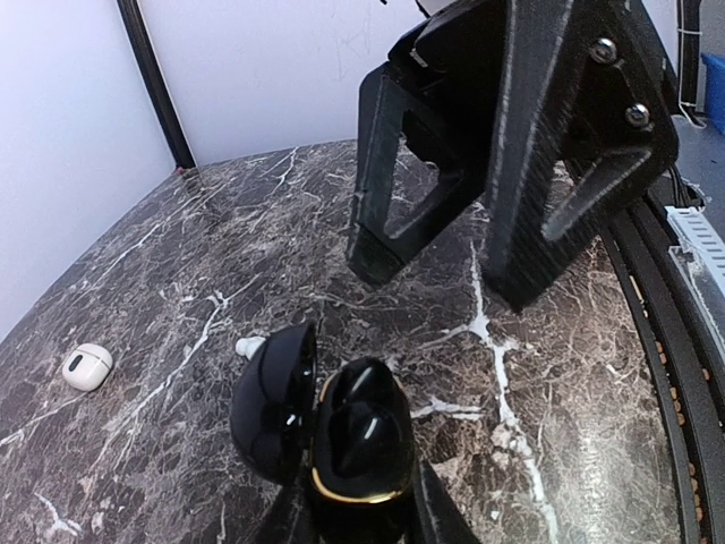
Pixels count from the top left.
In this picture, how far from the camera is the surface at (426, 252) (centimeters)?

33.1

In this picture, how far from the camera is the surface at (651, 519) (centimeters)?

12.2

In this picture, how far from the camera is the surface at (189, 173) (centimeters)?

70.1

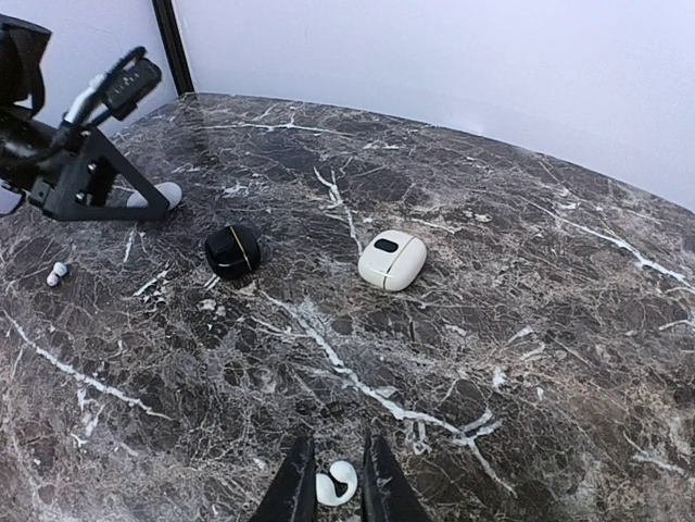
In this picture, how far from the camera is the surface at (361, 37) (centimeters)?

47.2

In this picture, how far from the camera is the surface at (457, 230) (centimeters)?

32.3

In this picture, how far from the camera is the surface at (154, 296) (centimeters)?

29.8

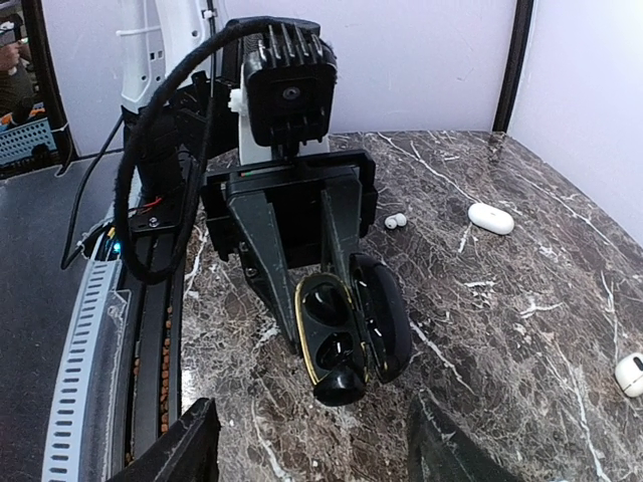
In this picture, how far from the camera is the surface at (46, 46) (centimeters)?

43.6

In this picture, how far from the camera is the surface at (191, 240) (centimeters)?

40.2

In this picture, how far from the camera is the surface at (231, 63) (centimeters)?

22.6

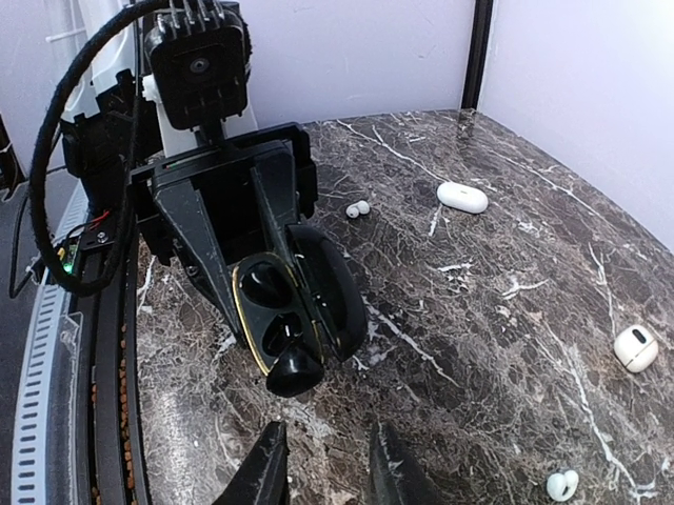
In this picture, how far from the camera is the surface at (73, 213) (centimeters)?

42.7

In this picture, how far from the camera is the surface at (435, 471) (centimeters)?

20.8

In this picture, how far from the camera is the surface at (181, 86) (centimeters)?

11.9

